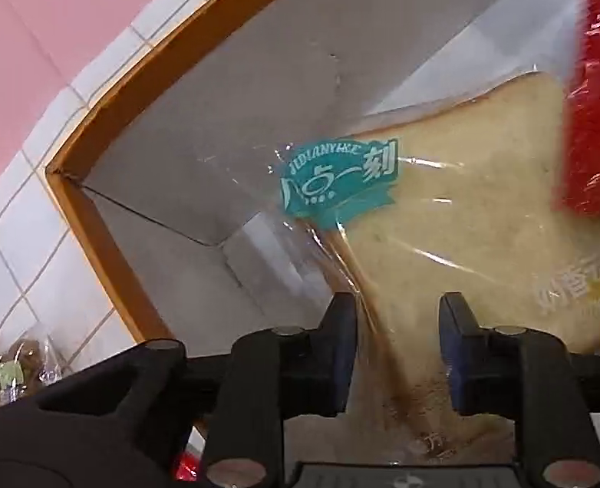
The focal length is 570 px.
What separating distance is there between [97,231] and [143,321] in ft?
0.099

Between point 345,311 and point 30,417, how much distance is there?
74mm

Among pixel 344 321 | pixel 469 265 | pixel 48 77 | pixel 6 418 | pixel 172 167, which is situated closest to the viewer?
pixel 6 418

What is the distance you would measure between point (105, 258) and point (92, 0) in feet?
0.819

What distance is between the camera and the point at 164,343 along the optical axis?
0.337 feet

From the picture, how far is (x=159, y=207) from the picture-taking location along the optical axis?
0.196m

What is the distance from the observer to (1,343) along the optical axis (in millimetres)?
286

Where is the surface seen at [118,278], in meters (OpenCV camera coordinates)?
(-0.046, 0.010, 0.140)

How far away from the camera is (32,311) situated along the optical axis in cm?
28.4

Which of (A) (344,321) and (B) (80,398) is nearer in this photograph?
(B) (80,398)

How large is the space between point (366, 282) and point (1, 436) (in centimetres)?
11.7

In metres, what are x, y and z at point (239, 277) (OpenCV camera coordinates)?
(-0.026, 0.015, 0.246)

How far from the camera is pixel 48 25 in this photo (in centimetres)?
32.8

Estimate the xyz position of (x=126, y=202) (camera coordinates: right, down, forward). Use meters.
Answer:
(-0.057, -0.012, 0.179)

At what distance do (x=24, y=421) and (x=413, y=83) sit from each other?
0.215 meters

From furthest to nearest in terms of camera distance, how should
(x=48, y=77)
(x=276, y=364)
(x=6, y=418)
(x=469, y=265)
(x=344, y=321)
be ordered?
(x=48, y=77), (x=469, y=265), (x=344, y=321), (x=276, y=364), (x=6, y=418)

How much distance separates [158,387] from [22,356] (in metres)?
0.191

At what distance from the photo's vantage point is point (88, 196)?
158 mm

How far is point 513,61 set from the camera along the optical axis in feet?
0.759

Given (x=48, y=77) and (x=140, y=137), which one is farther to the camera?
(x=48, y=77)

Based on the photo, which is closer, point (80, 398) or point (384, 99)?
point (80, 398)

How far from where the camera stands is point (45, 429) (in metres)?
0.072

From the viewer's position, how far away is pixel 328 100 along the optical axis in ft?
0.700
